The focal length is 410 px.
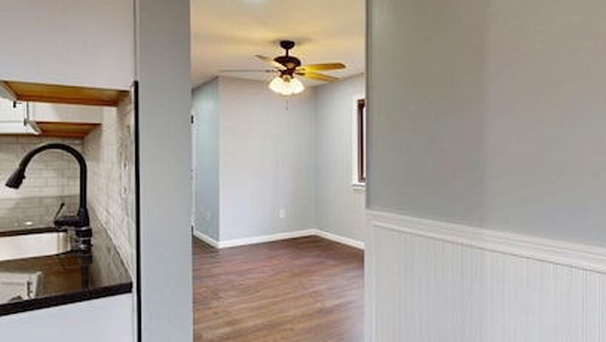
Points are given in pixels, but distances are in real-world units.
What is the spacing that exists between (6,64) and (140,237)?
54 cm

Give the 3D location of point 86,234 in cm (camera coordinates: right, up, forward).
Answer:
(-80, -24, 167)

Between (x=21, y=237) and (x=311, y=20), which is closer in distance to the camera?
(x=21, y=237)

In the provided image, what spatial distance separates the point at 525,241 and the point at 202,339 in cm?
232

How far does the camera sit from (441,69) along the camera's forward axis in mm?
1584

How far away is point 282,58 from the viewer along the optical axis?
3949 mm

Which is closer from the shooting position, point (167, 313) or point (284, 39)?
point (167, 313)

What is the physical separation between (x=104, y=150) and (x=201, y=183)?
4447 millimetres

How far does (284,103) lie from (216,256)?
2376 millimetres

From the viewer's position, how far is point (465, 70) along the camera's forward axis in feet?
4.86

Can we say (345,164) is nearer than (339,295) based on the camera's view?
No

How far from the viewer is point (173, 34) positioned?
120cm

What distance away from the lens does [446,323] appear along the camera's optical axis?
1569 mm

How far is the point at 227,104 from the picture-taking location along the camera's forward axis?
5769 millimetres

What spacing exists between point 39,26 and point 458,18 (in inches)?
52.6

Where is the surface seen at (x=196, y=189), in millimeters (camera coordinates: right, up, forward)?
(-1598, -281, 6626)

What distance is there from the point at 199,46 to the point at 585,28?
12.3ft

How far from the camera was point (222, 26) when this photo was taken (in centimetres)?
362

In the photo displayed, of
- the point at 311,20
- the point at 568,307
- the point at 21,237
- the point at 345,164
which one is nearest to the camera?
the point at 568,307

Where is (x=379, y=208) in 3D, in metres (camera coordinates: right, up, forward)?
(0.38, -0.18, 1.97)

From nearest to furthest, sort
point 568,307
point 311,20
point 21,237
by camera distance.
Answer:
1. point 568,307
2. point 21,237
3. point 311,20

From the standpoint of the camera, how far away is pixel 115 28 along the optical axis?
122cm

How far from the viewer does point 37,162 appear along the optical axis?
3518 millimetres
